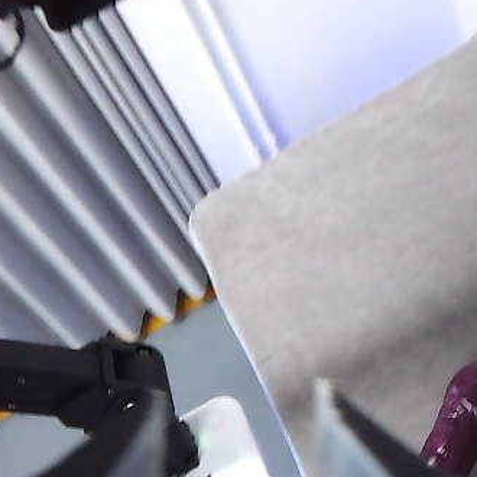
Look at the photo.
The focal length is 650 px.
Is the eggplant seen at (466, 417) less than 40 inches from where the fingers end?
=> Yep.
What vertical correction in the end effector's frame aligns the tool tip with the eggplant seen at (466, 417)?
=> Down by 8.4 inches.
